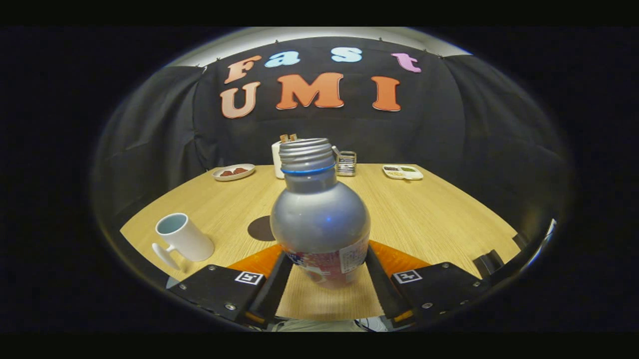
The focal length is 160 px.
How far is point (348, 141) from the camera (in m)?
0.85
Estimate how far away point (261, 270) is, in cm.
8.7
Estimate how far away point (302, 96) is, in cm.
74.7
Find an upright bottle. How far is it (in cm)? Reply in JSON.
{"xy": [319, 219], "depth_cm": 8.8}
